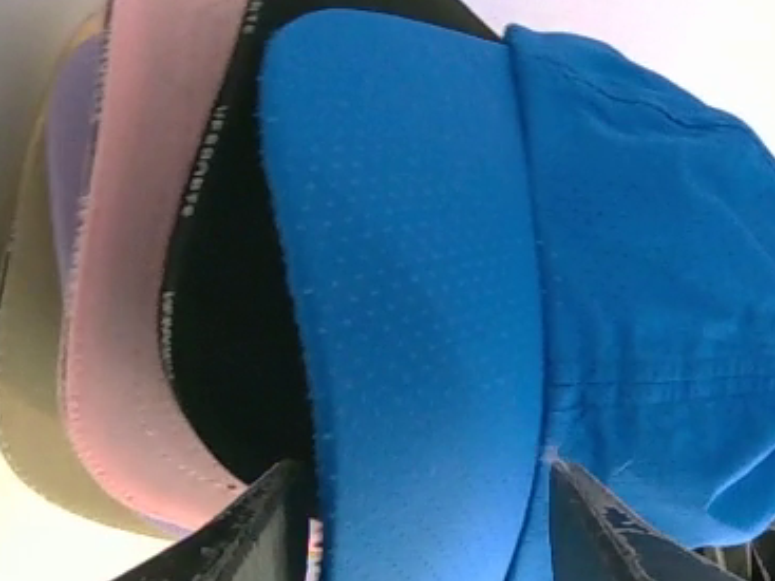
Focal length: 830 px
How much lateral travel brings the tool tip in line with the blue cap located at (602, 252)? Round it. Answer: Right: 4 cm.
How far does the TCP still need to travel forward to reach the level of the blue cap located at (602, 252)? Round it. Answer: 5 cm.
